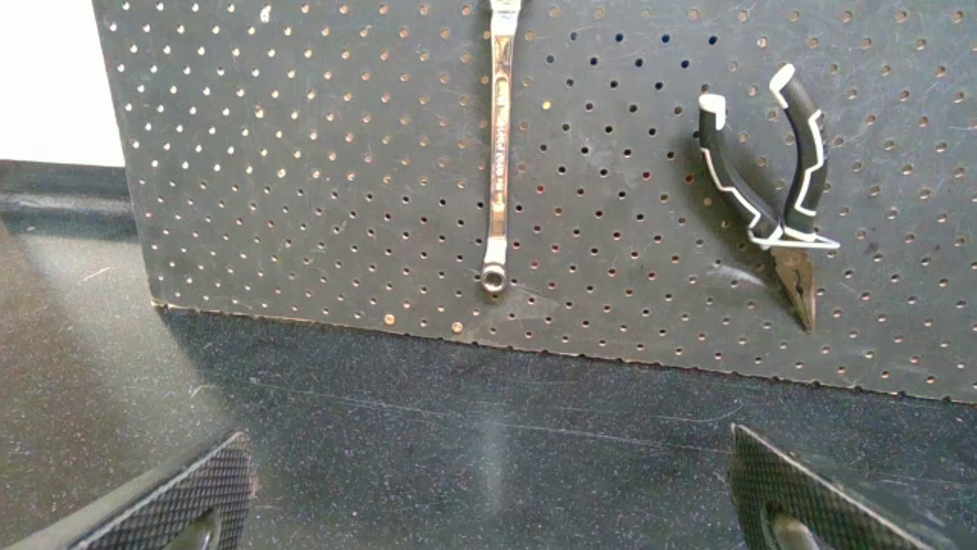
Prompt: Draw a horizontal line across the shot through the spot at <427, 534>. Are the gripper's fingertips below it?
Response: No.

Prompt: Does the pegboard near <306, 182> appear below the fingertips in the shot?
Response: No.

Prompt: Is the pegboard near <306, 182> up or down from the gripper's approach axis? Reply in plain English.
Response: In the tool frame, pointing straight at the pegboard near <306, 182> requires the gripper to move down.

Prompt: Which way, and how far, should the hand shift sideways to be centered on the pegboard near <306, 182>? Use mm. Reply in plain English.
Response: Seen from the wrist camera, the pegboard near <306, 182> is offset from the fingertips by 140 mm to the left.

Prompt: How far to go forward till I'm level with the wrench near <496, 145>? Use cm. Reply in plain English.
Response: The approach-axis offset between the TCP and the wrench near <496, 145> is 24.5 cm.

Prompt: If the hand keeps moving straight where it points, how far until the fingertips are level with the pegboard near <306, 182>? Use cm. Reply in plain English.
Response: The remaining forward travel before the fingers are even with the pegboard near <306, 182> is 26.6 cm.

